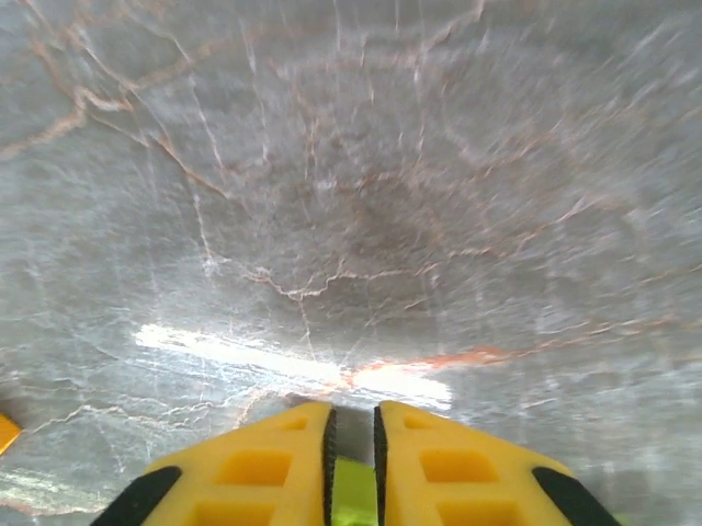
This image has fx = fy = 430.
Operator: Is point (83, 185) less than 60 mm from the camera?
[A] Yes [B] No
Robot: B
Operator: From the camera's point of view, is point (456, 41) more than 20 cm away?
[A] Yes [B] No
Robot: B
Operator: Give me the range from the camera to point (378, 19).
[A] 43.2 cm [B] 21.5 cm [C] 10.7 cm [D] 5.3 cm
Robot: C
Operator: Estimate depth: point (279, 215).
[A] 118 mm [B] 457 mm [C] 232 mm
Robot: A
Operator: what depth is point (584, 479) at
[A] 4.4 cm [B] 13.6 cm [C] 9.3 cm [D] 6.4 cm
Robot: B
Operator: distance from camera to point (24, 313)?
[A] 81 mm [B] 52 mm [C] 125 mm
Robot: C
